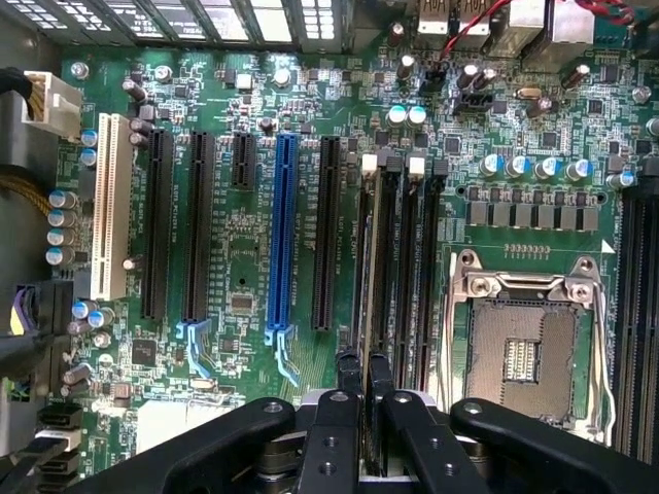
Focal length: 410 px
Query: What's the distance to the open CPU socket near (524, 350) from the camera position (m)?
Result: 0.190 meters
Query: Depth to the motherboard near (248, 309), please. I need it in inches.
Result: 7.7 inches
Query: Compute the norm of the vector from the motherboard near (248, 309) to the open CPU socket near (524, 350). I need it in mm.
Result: 132 millimeters
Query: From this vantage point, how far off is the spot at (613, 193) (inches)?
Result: 7.5 inches
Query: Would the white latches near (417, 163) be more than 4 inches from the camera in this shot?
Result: yes
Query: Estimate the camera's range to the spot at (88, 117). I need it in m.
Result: 0.197 meters
